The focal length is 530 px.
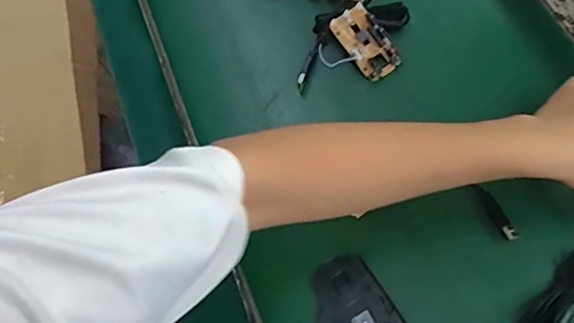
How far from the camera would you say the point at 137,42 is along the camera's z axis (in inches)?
24.46

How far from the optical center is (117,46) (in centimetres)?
62.6

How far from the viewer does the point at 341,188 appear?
381 mm

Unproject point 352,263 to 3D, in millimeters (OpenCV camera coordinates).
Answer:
(58, 88, 462)

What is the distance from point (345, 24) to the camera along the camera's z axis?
548mm

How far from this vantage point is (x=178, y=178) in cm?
32.8

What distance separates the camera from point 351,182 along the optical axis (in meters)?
0.379

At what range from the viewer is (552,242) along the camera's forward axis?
447 mm

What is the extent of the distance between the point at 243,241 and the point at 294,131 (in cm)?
8.9

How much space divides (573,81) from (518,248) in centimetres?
15.9

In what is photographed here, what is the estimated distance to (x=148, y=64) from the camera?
0.608 m

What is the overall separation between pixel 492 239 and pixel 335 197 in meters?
0.171

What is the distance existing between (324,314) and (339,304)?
0.57 inches

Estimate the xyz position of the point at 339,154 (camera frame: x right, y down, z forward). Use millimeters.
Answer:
(39, -5, 376)

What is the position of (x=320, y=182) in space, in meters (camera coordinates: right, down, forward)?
(0.024, 0.014, 0.374)

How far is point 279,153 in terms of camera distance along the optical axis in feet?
1.242

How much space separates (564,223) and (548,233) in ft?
0.058

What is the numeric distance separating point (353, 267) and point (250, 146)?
154 mm
